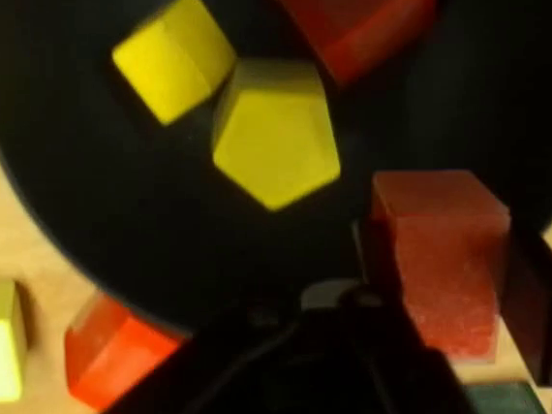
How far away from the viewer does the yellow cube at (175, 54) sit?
about 225 mm
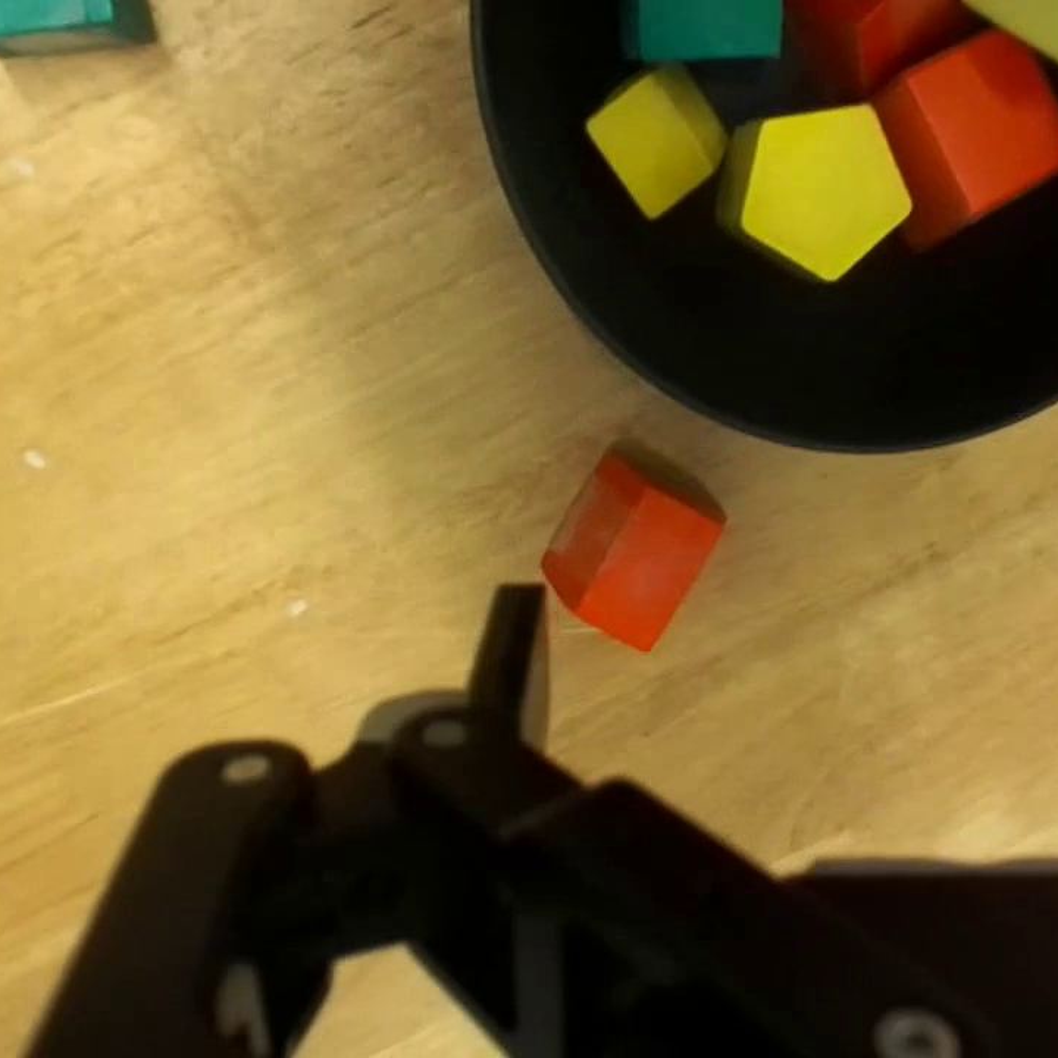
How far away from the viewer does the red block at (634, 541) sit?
about 274 mm
